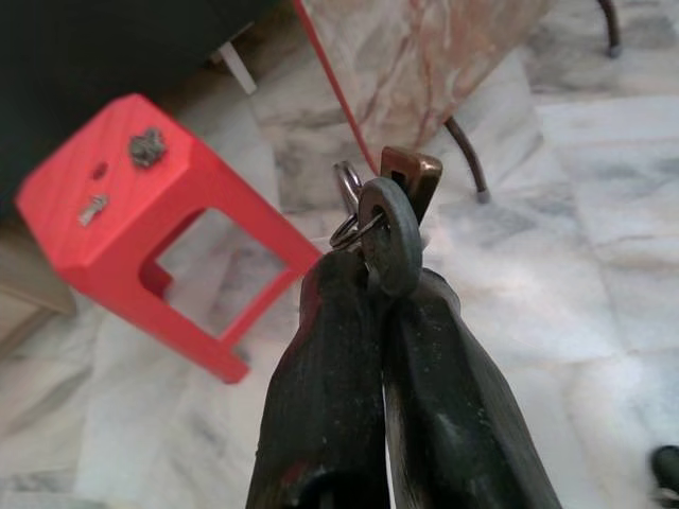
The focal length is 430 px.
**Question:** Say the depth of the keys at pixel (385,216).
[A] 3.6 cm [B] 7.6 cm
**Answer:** B

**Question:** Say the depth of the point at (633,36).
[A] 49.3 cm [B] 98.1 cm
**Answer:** B

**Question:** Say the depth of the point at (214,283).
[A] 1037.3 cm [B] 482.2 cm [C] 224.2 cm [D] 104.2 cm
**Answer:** D

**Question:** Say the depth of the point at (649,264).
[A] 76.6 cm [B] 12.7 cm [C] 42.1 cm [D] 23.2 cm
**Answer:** A

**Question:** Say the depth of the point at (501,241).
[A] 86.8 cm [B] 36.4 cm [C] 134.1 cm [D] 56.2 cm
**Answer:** A

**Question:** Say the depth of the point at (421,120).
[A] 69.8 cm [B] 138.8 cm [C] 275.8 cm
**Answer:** A

